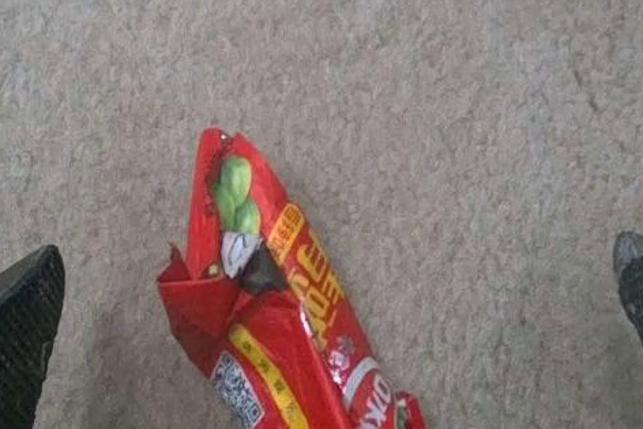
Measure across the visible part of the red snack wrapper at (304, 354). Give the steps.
Real span ≈ 3.0 cm
Edge pixels: (226, 403), (358, 322)
Span in pixels = √((358 - 226)² + (403 - 322)²) = 155 px
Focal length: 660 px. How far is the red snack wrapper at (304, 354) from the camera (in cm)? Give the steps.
Distance = focal length · real span / span in pixels = 660 · 3.0 / 155 = 12.8 cm
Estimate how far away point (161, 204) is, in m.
0.159
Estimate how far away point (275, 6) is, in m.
0.181
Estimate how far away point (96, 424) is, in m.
0.143
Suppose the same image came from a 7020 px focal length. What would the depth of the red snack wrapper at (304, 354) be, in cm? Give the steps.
Distance = focal length · real span / span in pixels = 7020 · 3.0 / 155 = 135.9 cm
